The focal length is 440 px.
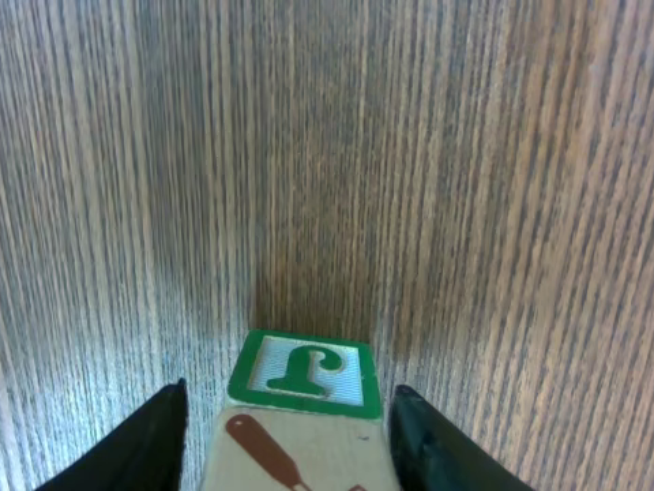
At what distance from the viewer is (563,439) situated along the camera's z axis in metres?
0.116

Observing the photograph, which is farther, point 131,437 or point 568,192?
point 568,192

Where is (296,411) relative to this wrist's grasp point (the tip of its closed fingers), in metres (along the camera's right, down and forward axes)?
(0.003, -0.004, -0.013)

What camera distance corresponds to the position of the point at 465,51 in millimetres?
90

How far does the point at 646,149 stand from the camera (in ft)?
0.311

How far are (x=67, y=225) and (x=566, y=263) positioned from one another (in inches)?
4.55

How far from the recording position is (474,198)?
0.098 m

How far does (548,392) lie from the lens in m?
0.112

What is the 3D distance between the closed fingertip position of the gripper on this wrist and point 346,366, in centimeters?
1.5

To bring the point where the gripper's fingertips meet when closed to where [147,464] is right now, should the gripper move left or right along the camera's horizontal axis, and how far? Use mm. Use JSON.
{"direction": "left", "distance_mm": 20}

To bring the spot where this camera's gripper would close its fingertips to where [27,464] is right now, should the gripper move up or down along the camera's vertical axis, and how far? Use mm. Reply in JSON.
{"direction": "down", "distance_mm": 30}

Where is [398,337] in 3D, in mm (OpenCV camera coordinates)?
(17, 22, 108)

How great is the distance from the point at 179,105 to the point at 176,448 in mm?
71

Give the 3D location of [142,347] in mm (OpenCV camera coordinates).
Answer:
(-48, 26, 110)

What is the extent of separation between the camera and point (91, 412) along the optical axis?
0.382 ft

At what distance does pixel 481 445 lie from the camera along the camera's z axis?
0.116m

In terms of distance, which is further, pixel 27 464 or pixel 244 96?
pixel 27 464

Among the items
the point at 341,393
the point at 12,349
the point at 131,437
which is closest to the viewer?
the point at 131,437

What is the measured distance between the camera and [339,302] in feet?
0.346

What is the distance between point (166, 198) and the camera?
0.324 feet

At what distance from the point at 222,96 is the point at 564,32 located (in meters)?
0.068

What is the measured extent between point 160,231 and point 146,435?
1.89 inches

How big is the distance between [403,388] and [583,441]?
0.057m

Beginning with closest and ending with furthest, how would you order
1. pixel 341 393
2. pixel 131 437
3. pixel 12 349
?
pixel 131 437 < pixel 341 393 < pixel 12 349

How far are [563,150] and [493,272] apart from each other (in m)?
0.029

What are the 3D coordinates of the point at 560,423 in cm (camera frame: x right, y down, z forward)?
(5.8, 4.4, 11.4)

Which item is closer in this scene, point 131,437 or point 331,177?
point 131,437
